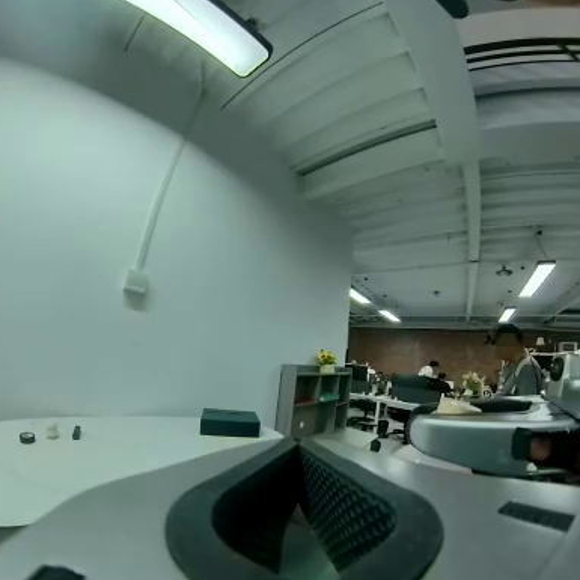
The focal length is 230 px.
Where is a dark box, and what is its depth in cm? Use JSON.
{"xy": [228, 424], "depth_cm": 85.5}
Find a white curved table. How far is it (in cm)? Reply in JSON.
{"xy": [112, 457], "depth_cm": 52.0}
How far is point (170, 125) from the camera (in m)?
0.909
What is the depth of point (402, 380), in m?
3.487
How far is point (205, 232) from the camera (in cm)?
112.6
